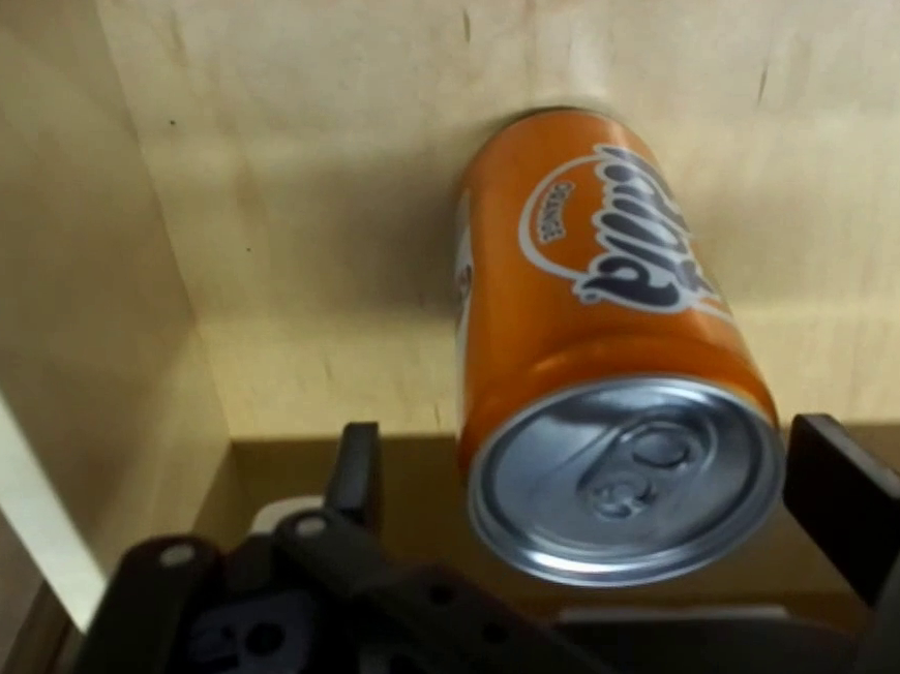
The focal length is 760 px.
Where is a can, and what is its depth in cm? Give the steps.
Position in the image: (622, 456)
Endpoints: (461, 371), (733, 321)
Apparent size = √((733 − 461)² + (371 − 321)²) = 277 px
Real size ≈ 4.9 cm
Distance from the camera = focal length × real size ÷ apparent size = 760 × 4.9 ÷ 277 = 13.4 cm
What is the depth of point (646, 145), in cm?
19.5
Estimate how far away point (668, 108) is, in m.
0.191
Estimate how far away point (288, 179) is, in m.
0.205
